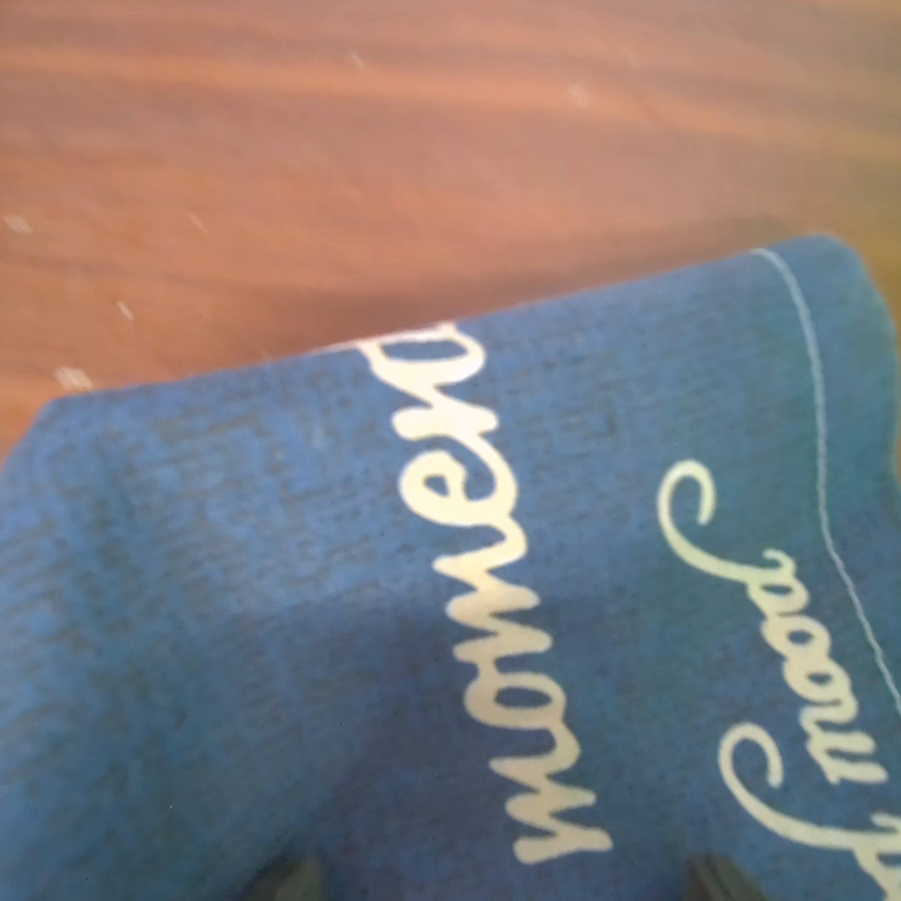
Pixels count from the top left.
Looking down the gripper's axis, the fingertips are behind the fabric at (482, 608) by 2.4 centimetres.
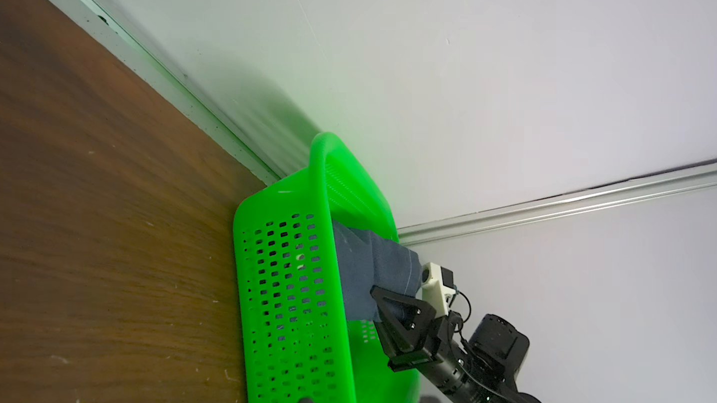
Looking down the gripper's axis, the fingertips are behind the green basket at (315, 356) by 9.4 centimetres.
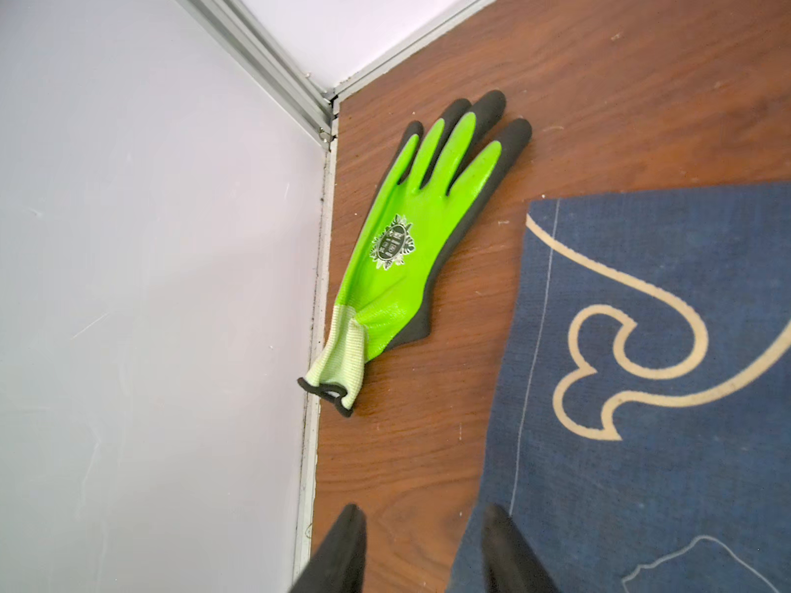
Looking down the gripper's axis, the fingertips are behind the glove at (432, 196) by 18.2 centimetres.
